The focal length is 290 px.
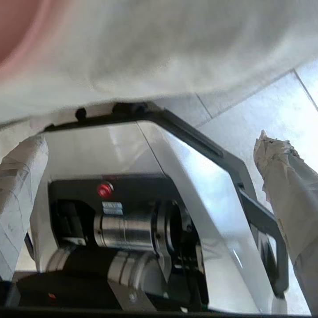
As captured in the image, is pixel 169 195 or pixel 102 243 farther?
pixel 102 243

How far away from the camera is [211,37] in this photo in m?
0.153

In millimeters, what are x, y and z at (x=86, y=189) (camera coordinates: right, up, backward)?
(-142, -60, -543)

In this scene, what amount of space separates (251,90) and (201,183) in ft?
0.916

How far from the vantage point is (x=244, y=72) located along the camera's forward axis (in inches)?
6.49

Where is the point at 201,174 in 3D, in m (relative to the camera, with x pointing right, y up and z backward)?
(0.066, -0.024, -0.459)

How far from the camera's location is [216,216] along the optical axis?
482 mm

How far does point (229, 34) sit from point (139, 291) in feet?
1.061

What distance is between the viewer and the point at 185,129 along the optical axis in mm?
463

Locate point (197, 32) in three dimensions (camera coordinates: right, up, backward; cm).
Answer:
(2.0, 6.8, -15.4)

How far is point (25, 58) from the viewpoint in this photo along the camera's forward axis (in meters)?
0.183

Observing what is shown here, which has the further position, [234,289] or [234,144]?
[234,144]

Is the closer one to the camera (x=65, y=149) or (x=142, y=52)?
(x=142, y=52)

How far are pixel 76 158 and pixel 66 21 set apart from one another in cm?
37.5

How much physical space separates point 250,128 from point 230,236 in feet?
0.884

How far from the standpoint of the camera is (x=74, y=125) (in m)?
0.516

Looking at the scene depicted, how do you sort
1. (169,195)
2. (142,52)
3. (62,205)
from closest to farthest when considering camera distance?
1. (142,52)
2. (169,195)
3. (62,205)

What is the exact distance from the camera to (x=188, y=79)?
0.575 feet

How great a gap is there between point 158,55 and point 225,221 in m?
0.368

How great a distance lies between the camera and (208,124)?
26.72 inches

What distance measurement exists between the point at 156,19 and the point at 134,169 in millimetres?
347

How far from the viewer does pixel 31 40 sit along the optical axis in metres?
0.176

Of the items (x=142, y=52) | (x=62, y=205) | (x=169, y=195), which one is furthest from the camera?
(x=62, y=205)
